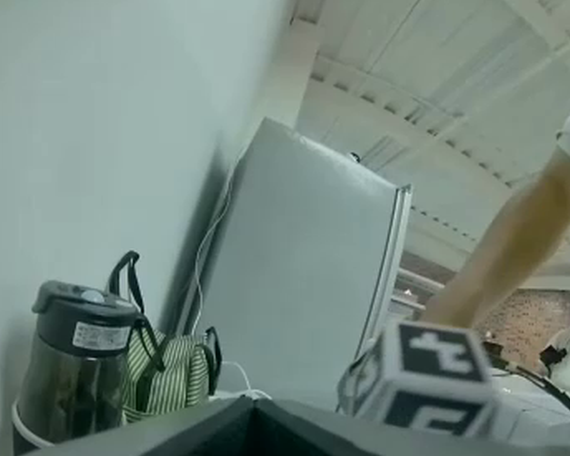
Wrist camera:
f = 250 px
Which sits in front relative to the camera, the spot at pixel x=214, y=110 or the spot at pixel x=171, y=83? Tell me briefly.
That would be the spot at pixel x=171, y=83.
Which sits in front relative to the camera, the spot at pixel x=120, y=232 or the spot at pixel x=183, y=121? Tell me briefly.
That would be the spot at pixel x=120, y=232.
Which sits in front relative to the camera, the spot at pixel x=305, y=100 or the spot at pixel x=451, y=244? Tell me briefly.
That would be the spot at pixel x=305, y=100.
Please compute the straight-line distance between the spot at pixel x=214, y=110 and the spot at pixel x=415, y=143. Tell me briefly.
My estimate is 262.0 centimetres.
Estimate how far from the lens the spot at pixel x=415, y=143 is. Tell me briefly.
About 262.6 centimetres.
